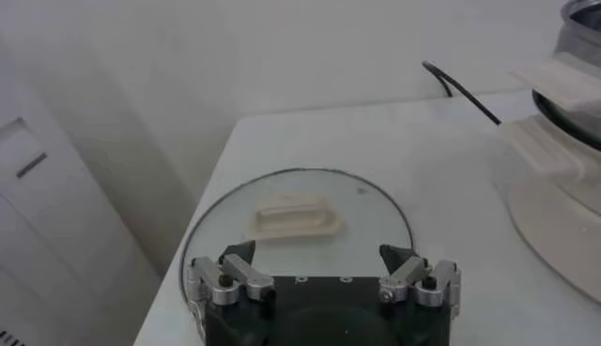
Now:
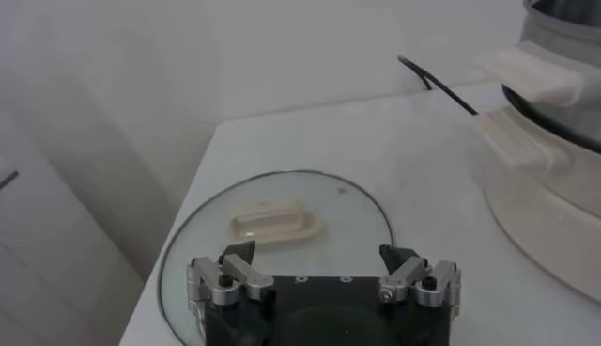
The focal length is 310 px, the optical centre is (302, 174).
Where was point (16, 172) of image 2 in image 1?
[44, 154]
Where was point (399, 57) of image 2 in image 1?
[424, 63]
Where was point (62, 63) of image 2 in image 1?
[93, 52]
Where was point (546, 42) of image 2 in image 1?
[585, 54]
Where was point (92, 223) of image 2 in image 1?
[112, 208]
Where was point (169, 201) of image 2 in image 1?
[185, 192]
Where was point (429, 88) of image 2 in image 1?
[450, 95]
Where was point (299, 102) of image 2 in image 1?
[320, 101]
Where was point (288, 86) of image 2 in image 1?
[311, 86]
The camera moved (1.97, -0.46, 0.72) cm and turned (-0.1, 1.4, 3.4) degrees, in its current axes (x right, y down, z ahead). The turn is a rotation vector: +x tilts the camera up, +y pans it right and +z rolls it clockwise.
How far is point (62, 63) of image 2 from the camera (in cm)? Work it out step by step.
Match in image 1: (93, 52)
Lens distortion: small
Without the rotation = (93, 52) rotated by (0.1, -1.4, -3.4) degrees = (75, 62)
Shift in x = 75 - 62 = 13 px
Pixels from centre = 75 - 302 = -227 px
Depth = (focal length × move right - pixels from centre × move ahead) / shift = (310 × 1.97 - (-227) × 0.72) / 13 = (610.7 - (-163.44)) / 13 = 774.14 / 13 = 59.5 cm
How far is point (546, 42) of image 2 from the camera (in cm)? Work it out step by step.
Match in image 1: (585, 54)
Lens distortion: small
Without the rotation = (585, 54) rotated by (0.1, -1.4, -3.4) degrees = (564, 40)
Shift in x = 564 - 546 = 18 px
Pixels from centre = 564 - 302 = 262 px
Depth = (focal length × move right - pixels from centre × move ahead) / shift = (310 × 1.97 - 262 × 0.72) / 18 = (610.7 - 188.64) / 18 = 422.06 / 18 = 23.4 cm
